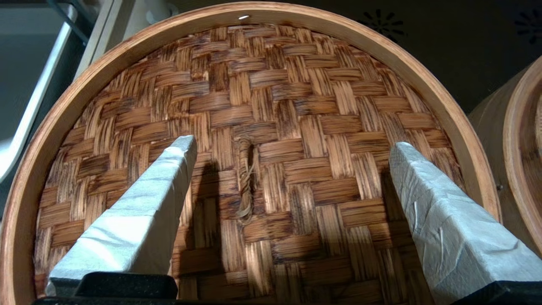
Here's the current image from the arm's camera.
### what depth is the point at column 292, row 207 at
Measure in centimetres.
14.9 cm

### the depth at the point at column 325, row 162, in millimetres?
157 mm

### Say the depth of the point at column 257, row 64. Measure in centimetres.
18.6 cm

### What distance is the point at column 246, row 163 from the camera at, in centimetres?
16.0 cm

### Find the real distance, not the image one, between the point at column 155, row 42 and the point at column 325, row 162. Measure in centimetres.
15.2 cm

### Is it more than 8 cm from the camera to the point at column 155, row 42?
Yes

